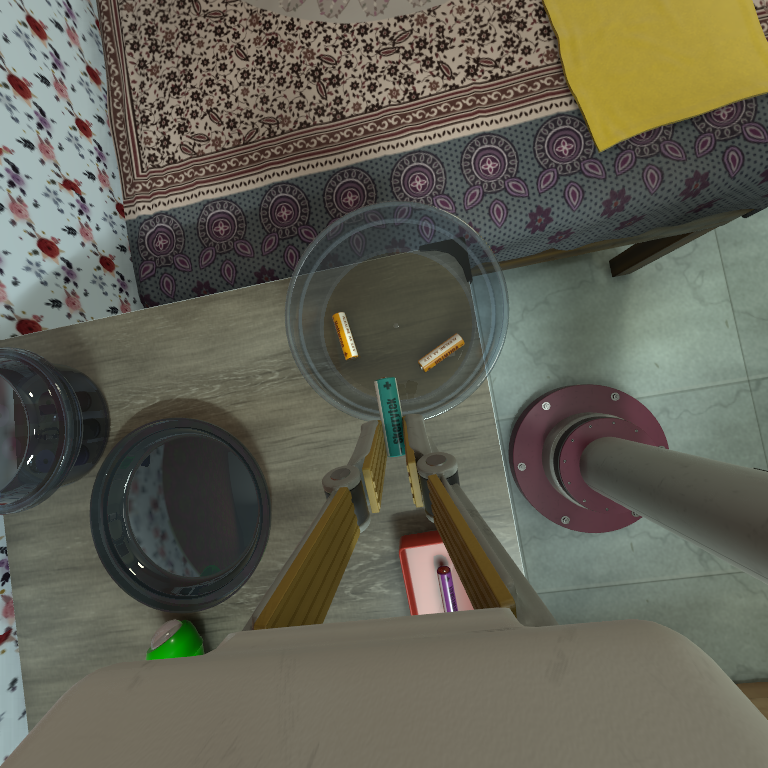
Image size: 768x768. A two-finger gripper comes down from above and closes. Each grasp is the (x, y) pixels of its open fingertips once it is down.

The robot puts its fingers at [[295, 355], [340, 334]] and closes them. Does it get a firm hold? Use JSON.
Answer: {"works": false, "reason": "finger_hits_object"}

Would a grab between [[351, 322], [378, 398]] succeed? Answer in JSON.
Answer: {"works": false, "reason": "finger_hits_object"}

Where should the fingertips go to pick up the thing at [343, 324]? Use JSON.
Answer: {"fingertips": [[331, 343], [362, 332]]}

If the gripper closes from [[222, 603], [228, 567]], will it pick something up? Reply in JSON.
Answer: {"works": false, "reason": "off_balance"}

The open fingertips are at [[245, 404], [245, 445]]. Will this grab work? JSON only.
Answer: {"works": false, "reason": "finger_hits_object"}

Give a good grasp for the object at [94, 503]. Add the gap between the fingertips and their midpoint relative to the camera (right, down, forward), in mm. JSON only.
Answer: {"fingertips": [[217, 569], [233, 602]], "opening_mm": 40, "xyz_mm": [-176, 223, 314]}

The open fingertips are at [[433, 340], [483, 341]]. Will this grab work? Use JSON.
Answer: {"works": false, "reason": "slips"}

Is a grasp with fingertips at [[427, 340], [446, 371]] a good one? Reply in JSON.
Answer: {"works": true}

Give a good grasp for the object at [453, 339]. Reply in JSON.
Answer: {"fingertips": [[429, 340], [449, 367]]}

